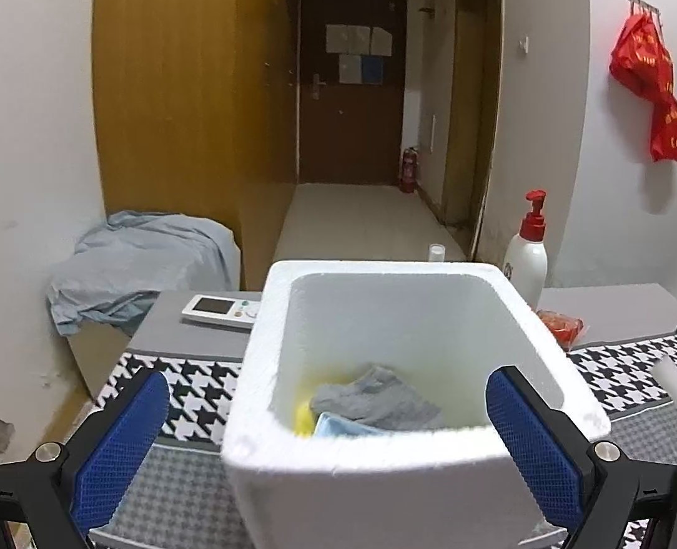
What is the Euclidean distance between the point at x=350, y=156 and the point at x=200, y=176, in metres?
2.692 m.
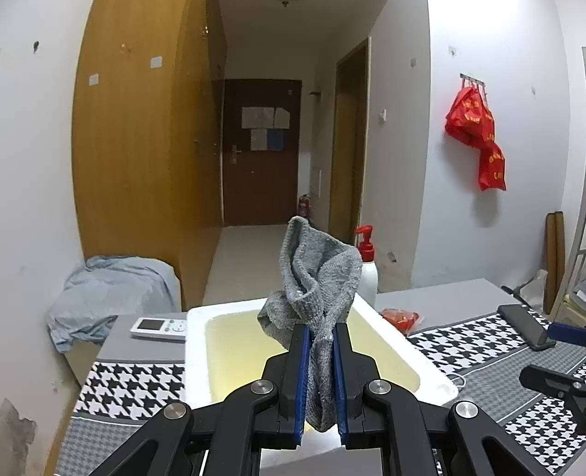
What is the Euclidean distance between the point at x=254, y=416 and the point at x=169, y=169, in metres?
1.372 m.
